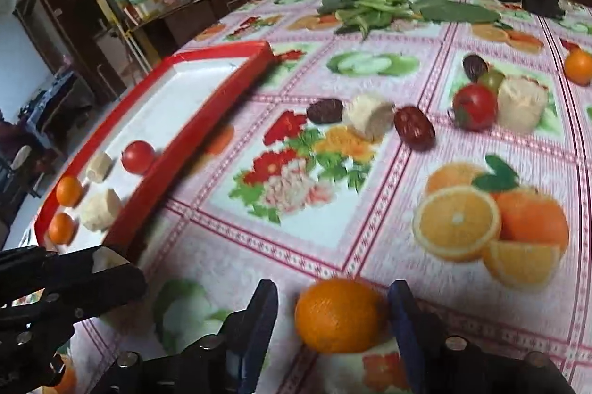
1. I'm curious how wide the orange @ (337, 314) is. (Unit: m) Roughly is fine. Reply in plain English.
My estimate is 0.04 meters.
2. Depth reading at the orange @ (337, 314), in m? Roughly is fine. Reply in plain English.
Looks like 0.10 meters.
3. Can you tell how far the green fruit @ (490, 79) is from the camera, in m? Roughly is fine. Reply in plain English.
That's 0.17 meters.
